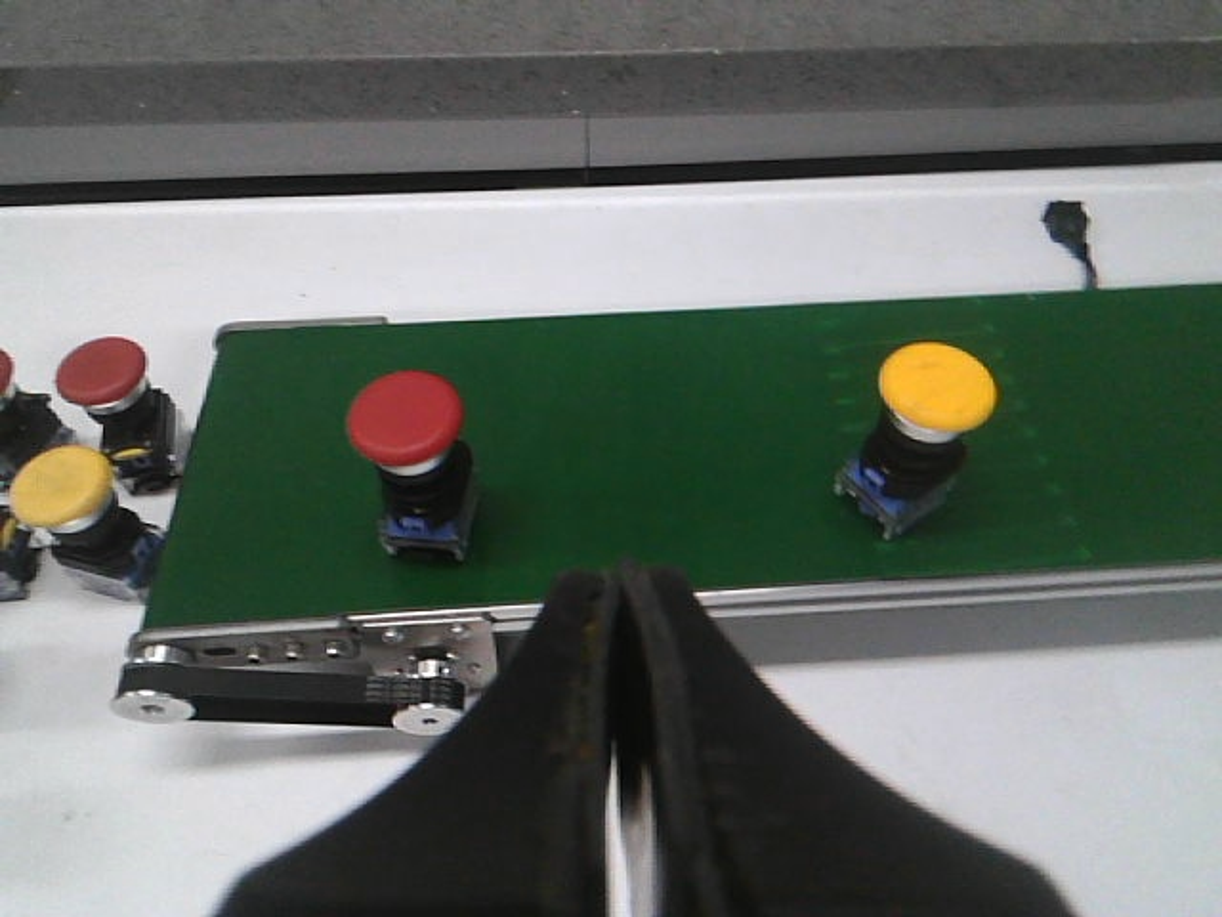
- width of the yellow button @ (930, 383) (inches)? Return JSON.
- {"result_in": 1.5}
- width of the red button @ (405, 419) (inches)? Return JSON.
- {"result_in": 1.5}
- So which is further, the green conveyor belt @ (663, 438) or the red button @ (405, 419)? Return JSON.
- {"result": "green conveyor belt"}
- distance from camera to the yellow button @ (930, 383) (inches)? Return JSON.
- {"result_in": 12.7}
